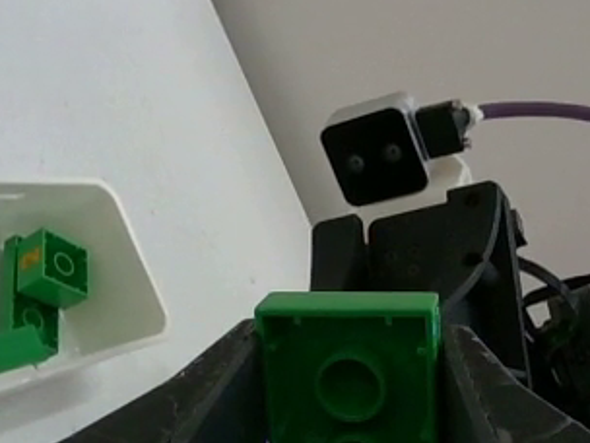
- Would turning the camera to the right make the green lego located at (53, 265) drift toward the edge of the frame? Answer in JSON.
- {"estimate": "yes"}
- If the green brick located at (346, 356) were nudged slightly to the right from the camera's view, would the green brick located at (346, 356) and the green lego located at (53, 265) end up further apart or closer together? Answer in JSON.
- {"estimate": "further apart"}
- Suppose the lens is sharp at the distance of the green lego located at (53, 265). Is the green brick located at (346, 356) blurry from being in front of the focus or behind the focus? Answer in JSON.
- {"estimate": "in front of the focus"}
